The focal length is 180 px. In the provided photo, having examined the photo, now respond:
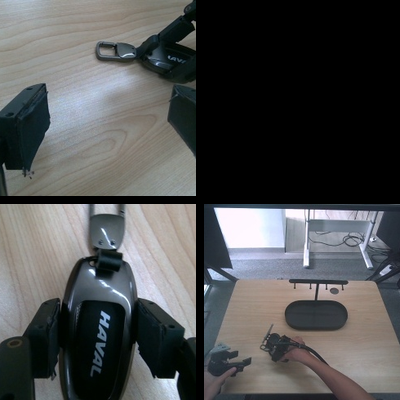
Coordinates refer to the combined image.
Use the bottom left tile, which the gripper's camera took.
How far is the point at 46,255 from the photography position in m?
0.107

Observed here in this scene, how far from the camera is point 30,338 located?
68mm

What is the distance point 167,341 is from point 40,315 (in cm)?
5.3

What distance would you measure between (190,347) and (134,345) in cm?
2.8

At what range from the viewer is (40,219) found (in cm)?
10.7

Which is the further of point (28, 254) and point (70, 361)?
point (28, 254)

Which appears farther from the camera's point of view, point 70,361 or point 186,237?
point 186,237

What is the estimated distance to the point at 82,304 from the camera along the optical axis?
8.3 centimetres

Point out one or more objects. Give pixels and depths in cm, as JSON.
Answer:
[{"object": "key fob", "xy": [97, 339], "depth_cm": 8.4}]

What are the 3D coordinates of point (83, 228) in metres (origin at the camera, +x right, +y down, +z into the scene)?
(-0.009, -0.045, 0.109)

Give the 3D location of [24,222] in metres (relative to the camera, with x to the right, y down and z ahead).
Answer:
(-0.046, -0.050, 0.106)

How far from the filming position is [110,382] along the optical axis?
86 millimetres

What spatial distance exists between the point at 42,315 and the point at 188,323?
0.289 ft

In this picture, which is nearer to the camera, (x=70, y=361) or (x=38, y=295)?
(x=70, y=361)

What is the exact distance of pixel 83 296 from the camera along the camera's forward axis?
8.3 centimetres

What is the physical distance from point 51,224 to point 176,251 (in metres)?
0.079

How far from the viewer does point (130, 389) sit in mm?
111

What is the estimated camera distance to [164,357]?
7.3cm
